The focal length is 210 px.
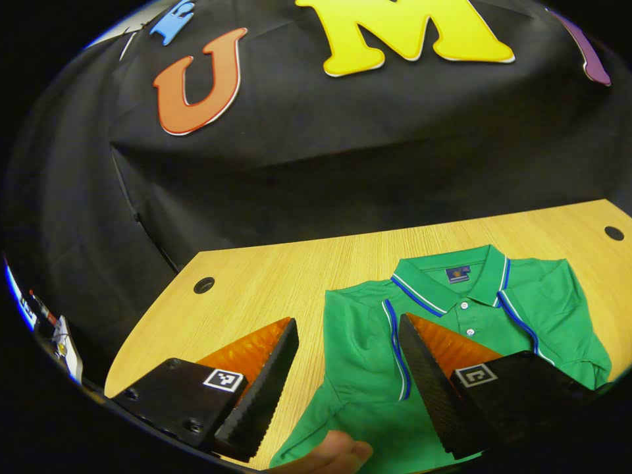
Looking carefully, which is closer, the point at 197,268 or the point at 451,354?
the point at 451,354

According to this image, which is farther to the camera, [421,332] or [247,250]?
[247,250]

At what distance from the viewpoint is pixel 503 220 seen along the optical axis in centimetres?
33.0

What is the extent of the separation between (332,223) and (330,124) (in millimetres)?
217

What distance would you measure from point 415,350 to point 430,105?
380mm

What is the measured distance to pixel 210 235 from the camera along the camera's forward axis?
498 millimetres

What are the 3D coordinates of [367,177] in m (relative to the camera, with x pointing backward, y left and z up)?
(-0.356, -0.089, 0.122)

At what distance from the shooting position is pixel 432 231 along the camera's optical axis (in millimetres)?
353

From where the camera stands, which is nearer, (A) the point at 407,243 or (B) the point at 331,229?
(A) the point at 407,243

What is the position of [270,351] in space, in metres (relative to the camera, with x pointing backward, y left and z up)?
(-0.094, 0.026, -0.068)

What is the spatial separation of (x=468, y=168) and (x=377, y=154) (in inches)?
6.89

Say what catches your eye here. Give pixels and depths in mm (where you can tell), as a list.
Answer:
- green shirt (478, 329)
- wooden table (288, 270): 383 mm

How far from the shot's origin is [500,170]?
0.269 metres

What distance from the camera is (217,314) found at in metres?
0.323

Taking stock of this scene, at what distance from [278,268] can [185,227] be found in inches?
12.61

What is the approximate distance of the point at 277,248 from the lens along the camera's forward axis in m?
0.451

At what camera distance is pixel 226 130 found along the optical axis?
0.348 metres

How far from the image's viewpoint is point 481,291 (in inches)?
7.91
